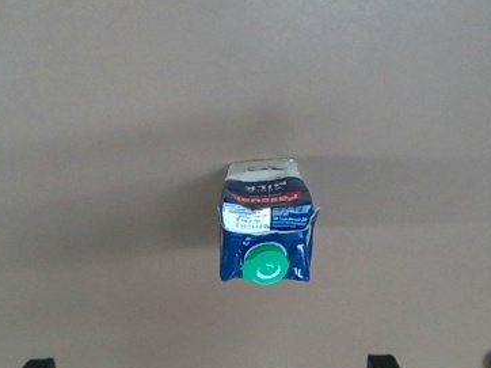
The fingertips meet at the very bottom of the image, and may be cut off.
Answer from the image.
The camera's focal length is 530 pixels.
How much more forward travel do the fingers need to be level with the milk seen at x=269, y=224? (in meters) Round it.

Close to 0.23 meters.

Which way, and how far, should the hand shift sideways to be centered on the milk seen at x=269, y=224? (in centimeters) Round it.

Probably 3 centimeters right.

